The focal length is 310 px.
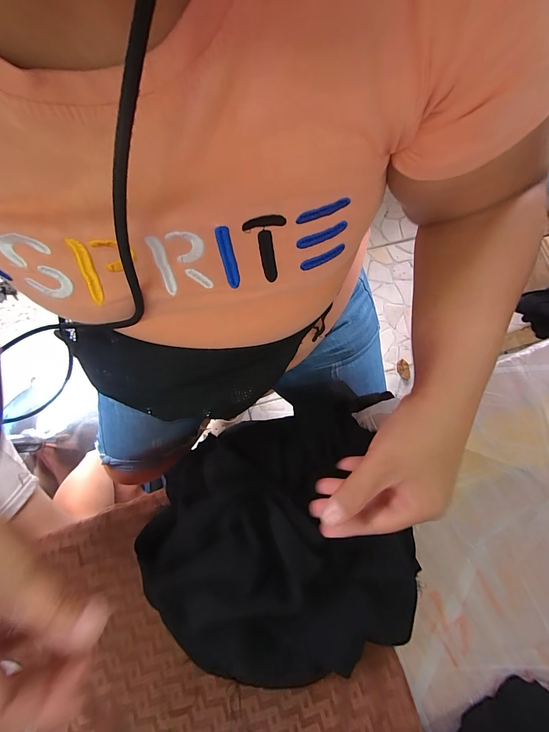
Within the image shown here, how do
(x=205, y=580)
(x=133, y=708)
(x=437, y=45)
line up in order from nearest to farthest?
(x=437, y=45) → (x=205, y=580) → (x=133, y=708)

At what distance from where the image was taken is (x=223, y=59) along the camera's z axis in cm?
12.4

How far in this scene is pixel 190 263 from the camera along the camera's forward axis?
0.19 metres

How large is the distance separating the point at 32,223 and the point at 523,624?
19.83 inches

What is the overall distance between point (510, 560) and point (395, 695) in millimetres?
165

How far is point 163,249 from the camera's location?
176 millimetres

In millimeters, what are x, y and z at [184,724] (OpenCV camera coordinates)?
(-80, 318, 277)

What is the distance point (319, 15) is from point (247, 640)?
0.35 meters

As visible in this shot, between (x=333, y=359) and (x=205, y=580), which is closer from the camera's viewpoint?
(x=205, y=580)

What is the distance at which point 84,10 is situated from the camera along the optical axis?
0.382 feet

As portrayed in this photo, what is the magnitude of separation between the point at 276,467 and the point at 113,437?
0.32m

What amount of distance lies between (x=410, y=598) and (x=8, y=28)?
423 mm

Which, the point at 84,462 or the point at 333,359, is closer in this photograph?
the point at 333,359

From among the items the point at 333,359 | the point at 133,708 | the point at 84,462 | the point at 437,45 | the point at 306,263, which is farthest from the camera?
the point at 84,462

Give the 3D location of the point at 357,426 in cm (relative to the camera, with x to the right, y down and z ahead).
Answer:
(8.5, 6.2, 32.1)

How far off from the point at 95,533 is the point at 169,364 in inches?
6.89

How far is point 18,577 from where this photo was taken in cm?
17.3

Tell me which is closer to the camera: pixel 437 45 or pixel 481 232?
pixel 437 45

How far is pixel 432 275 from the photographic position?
0.26m

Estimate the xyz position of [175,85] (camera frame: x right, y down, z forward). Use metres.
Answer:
(-0.041, -0.118, 0.131)

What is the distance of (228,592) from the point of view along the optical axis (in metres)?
0.23

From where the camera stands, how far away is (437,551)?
306 millimetres

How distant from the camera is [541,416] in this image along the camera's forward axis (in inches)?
13.28
